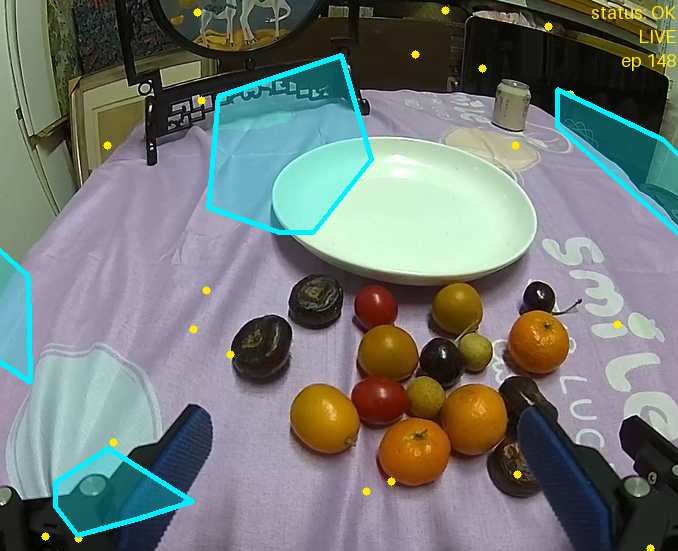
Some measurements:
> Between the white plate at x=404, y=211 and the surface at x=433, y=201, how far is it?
Measured in 3D, the distance from the surface at x=433, y=201 to the white plate at x=404, y=211 is 39mm.
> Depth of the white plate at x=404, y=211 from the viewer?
Measured from the camera, the white plate at x=404, y=211 is 373mm away.
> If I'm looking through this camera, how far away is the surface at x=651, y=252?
In this image, the depth of the surface at x=651, y=252 is roughly 336mm.
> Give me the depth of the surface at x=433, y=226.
The camera sees the surface at x=433, y=226 at a depth of 353mm.
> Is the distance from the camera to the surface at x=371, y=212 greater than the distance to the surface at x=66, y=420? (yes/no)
yes
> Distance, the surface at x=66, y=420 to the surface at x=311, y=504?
As the crow flies, the surface at x=66, y=420 to the surface at x=311, y=504 is 178mm.
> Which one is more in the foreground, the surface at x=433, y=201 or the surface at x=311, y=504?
Between the surface at x=433, y=201 and the surface at x=311, y=504, the one closer to the camera is the surface at x=311, y=504.
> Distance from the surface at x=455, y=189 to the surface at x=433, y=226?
The estimated distance from the surface at x=455, y=189 to the surface at x=433, y=226 is 83mm.
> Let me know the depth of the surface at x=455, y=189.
Seen from the camera, the surface at x=455, y=189 lies at a depth of 406mm.
